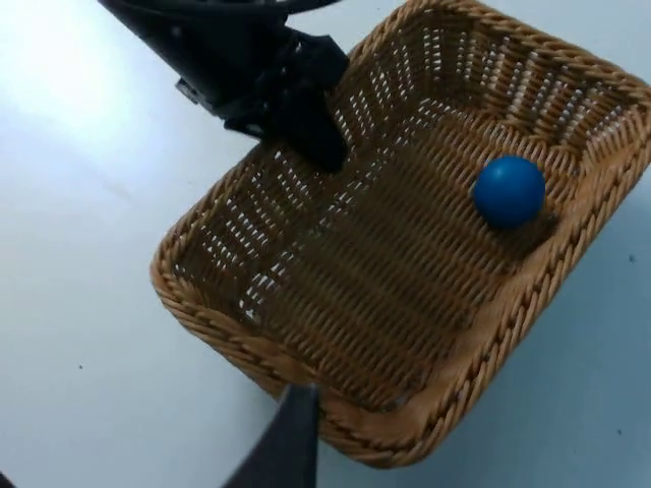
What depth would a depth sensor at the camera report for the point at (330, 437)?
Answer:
28.7 centimetres.
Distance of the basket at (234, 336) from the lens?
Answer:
31.2 centimetres.
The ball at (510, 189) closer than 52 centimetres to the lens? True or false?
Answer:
True.
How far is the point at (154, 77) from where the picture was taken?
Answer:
51.6 centimetres.
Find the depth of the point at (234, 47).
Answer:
31.5 centimetres.
